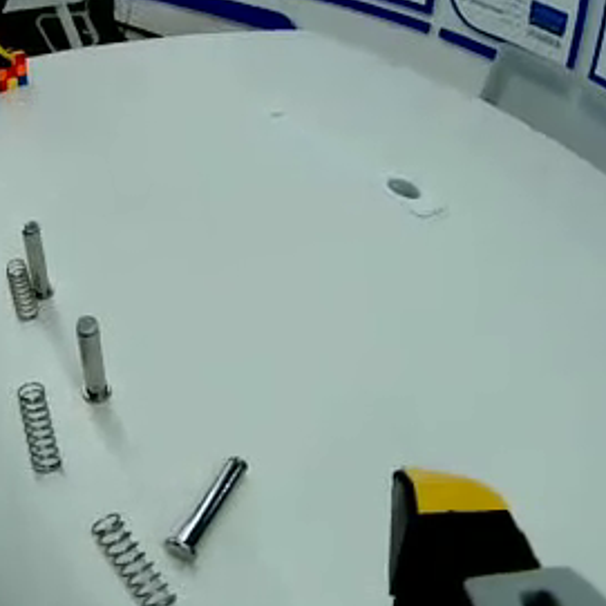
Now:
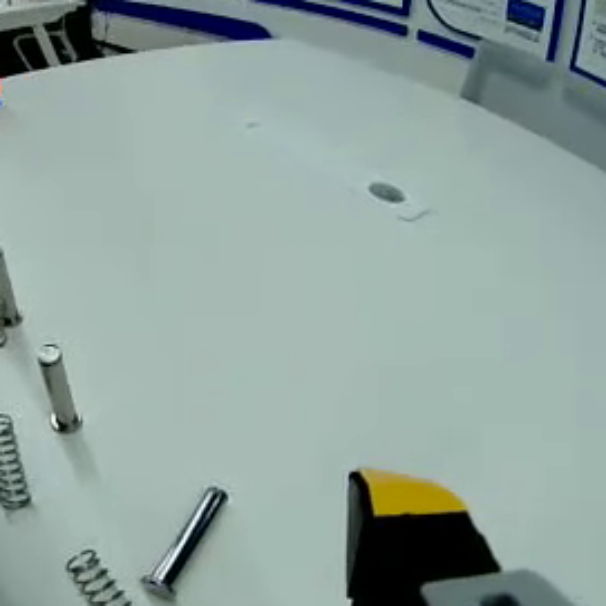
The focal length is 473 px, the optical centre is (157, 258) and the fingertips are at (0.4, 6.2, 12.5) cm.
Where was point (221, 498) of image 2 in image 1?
[241, 468]
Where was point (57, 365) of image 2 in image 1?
[93, 337]
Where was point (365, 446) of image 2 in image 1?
[379, 431]
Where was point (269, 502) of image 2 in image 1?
[288, 476]
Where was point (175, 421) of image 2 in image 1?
[200, 395]
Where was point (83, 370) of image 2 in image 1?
[117, 343]
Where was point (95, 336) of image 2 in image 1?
[127, 309]
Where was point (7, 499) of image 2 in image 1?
[39, 463]
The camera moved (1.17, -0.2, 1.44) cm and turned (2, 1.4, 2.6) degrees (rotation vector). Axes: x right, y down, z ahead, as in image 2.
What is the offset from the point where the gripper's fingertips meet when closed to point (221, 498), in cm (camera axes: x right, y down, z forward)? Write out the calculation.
Match in image 1: (241, 468)
Lens distortion: too large to triangulate
Depth by eye: about 20.1 cm
Right of the camera: about 3.0 cm
Down from the camera: about 11.3 cm
Offset = (right, down, depth) - fingertips = (3.0, 11.3, 20.1) - (0.4, 6.2, 12.5) = (2.6, 5.1, 7.6) cm
Between the fingers? no
